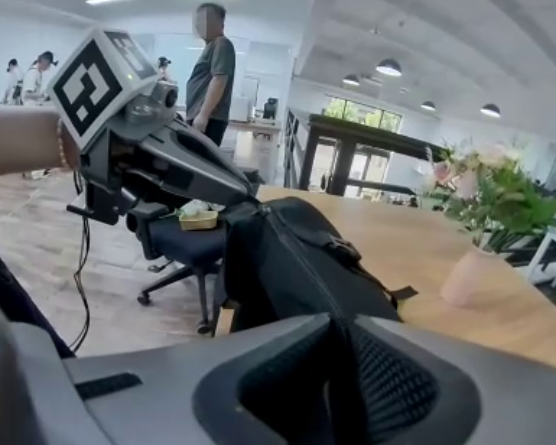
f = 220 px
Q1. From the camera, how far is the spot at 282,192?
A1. 72.4 centimetres

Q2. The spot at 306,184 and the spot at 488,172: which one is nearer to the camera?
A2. The spot at 488,172

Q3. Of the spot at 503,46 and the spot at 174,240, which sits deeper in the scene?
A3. The spot at 503,46

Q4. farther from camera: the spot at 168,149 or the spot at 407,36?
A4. The spot at 407,36

